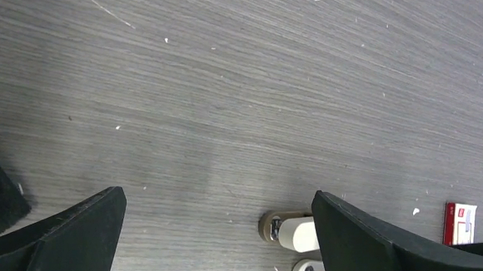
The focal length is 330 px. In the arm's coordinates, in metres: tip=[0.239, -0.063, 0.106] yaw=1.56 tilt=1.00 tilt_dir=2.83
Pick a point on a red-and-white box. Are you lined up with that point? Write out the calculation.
Red-and-white box: pixel (460, 215)
Where the gripper would land if it went straight down: (163, 187)
Offset right in the picture ~ 0.332 m
Offset up in the picture ~ -0.032 m
Picture right, in the arm's axes = (cos(yaw), sin(yaw)) = (cos(1.56), sin(1.56)) = (0.011, 1.000)
Picture up, in the arm's axes = (-sin(yaw), cos(yaw)) = (-1.000, 0.011)
Move = offset right * picture right + offset up * picture up = 0.332 * (0.011, 1.000) + (-0.032) * (-1.000, 0.011) = (0.036, 0.332) m
New position = tip + move = (0.239, -0.063) + (0.036, 0.332) = (0.275, 0.269) m
Length of the move = sqrt(0.036**2 + 0.332**2) = 0.334 m
Lined up (within 0.02 m)? 0.334 >= 0.02, so no
